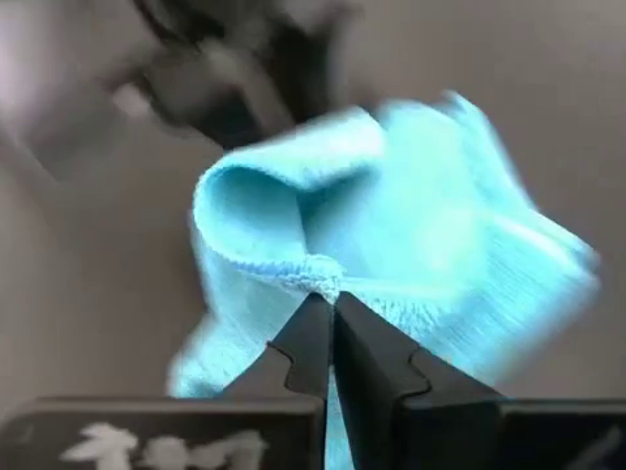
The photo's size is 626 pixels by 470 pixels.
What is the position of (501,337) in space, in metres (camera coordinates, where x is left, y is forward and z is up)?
(-0.073, 0.169, -0.040)

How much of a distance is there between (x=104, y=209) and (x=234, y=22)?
0.422ft

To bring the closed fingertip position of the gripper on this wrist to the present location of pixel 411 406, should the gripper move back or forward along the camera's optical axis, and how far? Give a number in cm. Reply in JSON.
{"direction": "back", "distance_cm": 5.3}

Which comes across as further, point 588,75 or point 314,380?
point 588,75

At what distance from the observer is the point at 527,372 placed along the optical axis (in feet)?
0.544

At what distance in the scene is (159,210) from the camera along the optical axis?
0.229m

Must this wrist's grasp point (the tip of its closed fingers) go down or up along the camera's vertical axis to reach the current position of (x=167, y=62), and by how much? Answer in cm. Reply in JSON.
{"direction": "up", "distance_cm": 8.9}

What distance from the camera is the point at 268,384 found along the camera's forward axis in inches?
2.35

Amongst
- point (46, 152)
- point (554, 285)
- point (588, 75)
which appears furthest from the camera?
point (588, 75)

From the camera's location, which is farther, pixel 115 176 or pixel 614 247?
pixel 115 176

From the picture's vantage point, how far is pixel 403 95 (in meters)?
0.237

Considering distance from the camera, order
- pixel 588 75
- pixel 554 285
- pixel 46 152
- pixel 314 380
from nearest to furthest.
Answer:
pixel 314 380, pixel 46 152, pixel 554 285, pixel 588 75

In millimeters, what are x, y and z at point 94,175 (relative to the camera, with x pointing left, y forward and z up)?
(133, 248, 36)

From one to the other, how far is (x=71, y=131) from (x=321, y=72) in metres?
0.115

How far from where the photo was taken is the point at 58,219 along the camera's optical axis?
23.6 cm

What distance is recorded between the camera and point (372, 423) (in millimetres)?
71

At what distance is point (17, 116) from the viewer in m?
0.284

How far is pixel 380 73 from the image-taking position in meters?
0.248

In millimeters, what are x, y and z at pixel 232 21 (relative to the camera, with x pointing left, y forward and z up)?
(34, 175, 89)

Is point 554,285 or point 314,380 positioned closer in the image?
point 314,380

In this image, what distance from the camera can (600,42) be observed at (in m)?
0.234

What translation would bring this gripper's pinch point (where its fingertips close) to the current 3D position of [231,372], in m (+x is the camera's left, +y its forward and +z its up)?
(0.037, 0.061, -0.037)

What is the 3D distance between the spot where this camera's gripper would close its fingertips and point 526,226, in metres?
0.119

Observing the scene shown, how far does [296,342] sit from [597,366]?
5.72 inches

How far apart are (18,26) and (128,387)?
0.332 m

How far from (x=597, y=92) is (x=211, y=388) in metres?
0.235

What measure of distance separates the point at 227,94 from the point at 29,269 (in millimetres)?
152
